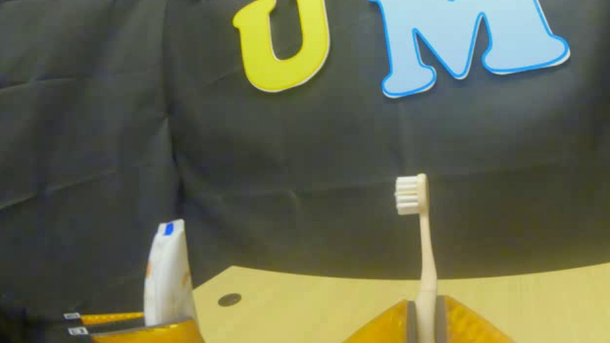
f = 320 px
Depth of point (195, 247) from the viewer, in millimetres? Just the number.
1109
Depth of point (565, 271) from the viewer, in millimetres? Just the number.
344
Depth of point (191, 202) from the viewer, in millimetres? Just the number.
1091
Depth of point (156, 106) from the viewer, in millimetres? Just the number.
1084
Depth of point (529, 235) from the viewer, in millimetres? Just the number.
468
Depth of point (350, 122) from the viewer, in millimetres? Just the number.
663
